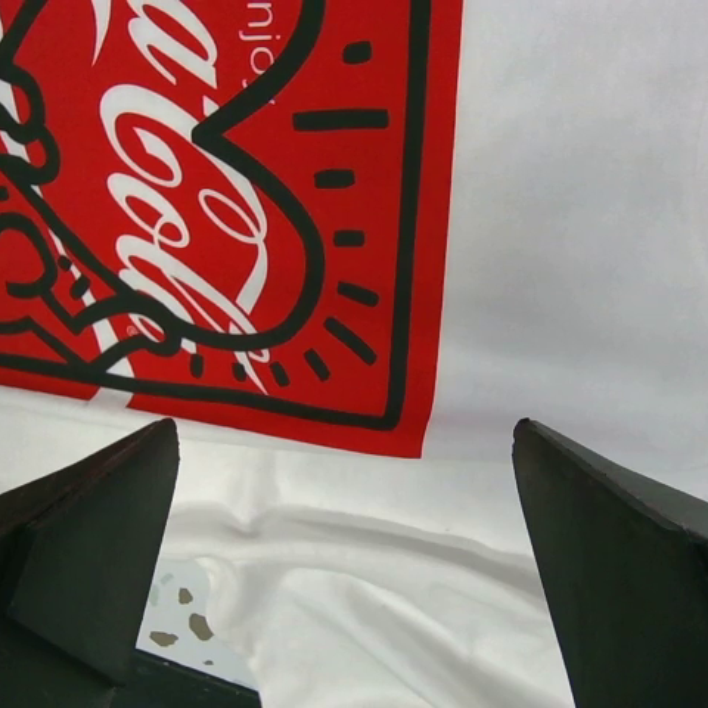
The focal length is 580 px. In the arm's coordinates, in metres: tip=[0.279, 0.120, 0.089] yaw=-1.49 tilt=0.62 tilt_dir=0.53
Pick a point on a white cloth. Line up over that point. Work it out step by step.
White cloth: pixel (627, 310)
Going straight down, the gripper lands at: (409, 344)
Error right in the picture ~ 0.075 m
Error up in the picture ~ 0.019 m
Picture right, in the arm's axes = (cos(yaw), sin(yaw)) = (cos(-1.49), sin(-1.49)) = (0.081, -0.997)
Picture up, in the arm's axes = (-sin(yaw), cos(yaw)) = (0.997, 0.081)
Move = error right * picture right + error up * picture up = 0.075 * (0.081, -0.997) + 0.019 * (0.997, 0.081) = (0.025, -0.073) m
New position = tip + move = (0.279, 0.120) + (0.025, -0.073) = (0.304, 0.047) m
Distance to move = sqrt(0.025**2 + (-0.073)**2) = 0.077 m
Lined up before moving (within 0.02 m)? 0.077 >= 0.02, so no
